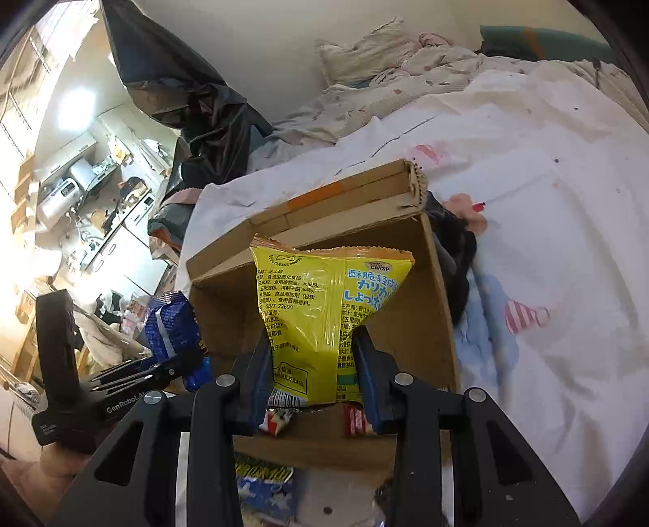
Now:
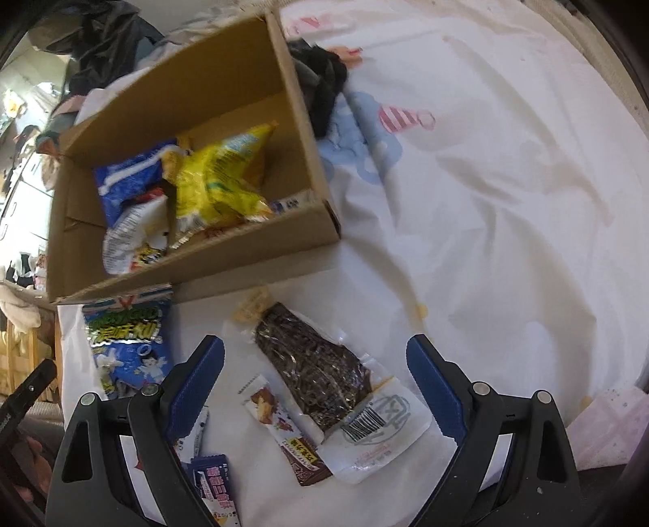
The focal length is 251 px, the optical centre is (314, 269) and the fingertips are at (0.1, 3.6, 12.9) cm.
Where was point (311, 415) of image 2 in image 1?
out of view
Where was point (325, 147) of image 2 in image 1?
[456, 339]
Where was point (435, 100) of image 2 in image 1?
[550, 283]
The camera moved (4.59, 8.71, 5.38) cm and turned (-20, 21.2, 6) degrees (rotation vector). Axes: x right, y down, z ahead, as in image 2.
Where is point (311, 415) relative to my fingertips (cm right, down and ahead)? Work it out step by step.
In image 1: out of view, so can't triangulate
Depth ≈ 13.8 cm
Right of the camera ≈ -0.2 cm
Down from the camera ≈ 9.2 cm
From the fingertips = (right, down, depth) - fingertips = (-0.2, 9.2, 13.8) - (0.1, 3.6, 12.9) = (-0.3, 5.6, 0.9) cm
Would the fingertips close on that exact spot? no
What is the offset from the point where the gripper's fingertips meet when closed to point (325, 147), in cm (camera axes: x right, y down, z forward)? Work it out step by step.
In image 1: (456, 339)
Lens distortion: too large to triangulate
Depth ≈ 21.1 cm
Right of the camera ≈ 1.1 cm
Down from the camera ≈ -11.2 cm
From the fingertips = (right, down, depth) - fingertips = (1.1, -11.2, 21.1) - (0.1, 3.6, 12.9) = (1.0, -14.8, 8.2) cm
Would the fingertips close on that exact spot? no
